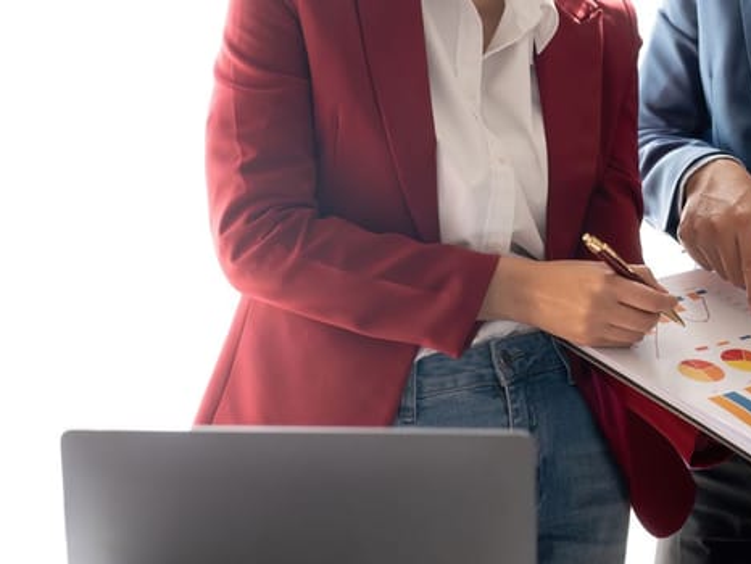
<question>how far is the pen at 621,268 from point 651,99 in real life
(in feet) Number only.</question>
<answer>1.4</answer>
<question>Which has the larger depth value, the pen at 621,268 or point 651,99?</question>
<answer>point 651,99</answer>
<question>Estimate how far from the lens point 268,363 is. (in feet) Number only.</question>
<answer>5.7</answer>
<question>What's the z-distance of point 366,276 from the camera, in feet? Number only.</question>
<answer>5.5</answer>
